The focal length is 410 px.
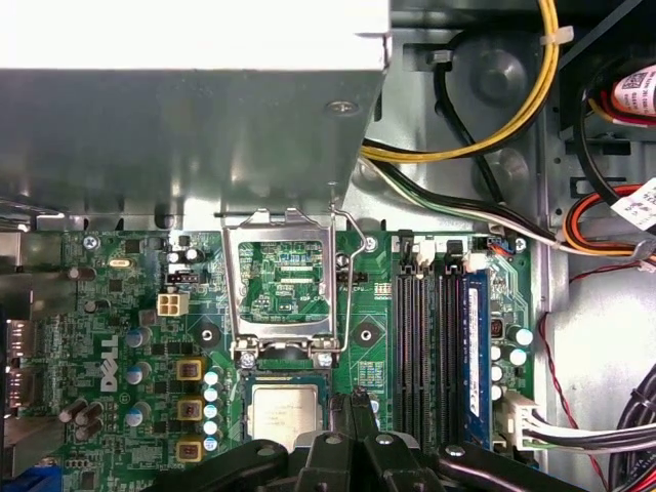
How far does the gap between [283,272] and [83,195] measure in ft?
0.291

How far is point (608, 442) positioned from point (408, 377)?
0.078 metres

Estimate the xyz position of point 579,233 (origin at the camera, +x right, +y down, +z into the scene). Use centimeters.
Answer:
(10.9, -0.8, 17.5)

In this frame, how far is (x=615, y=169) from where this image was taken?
20.3 cm

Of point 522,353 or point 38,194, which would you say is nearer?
point 38,194

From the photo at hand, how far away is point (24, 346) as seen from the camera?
0.608 ft

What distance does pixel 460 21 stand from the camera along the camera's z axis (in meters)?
0.206

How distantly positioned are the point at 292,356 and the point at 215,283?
0.165ft

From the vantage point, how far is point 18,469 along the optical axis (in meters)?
0.159

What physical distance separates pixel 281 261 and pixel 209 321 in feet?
0.145

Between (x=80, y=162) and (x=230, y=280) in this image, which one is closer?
(x=80, y=162)

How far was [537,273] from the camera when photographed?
8.05 inches

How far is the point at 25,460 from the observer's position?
163mm

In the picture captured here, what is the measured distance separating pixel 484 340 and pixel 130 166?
14.2cm

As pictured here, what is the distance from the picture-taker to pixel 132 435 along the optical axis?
0.189 meters

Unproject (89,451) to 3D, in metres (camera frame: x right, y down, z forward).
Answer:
(-0.112, 0.094, 0.189)

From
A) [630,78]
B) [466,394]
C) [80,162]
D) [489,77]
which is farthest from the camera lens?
[489,77]

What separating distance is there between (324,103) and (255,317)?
5.65 inches

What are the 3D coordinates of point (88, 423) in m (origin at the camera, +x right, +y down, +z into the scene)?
(-0.108, 0.078, 0.181)

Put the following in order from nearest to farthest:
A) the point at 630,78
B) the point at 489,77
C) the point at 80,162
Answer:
the point at 80,162 < the point at 630,78 < the point at 489,77

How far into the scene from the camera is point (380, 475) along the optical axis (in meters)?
0.088

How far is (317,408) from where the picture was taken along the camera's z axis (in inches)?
7.29
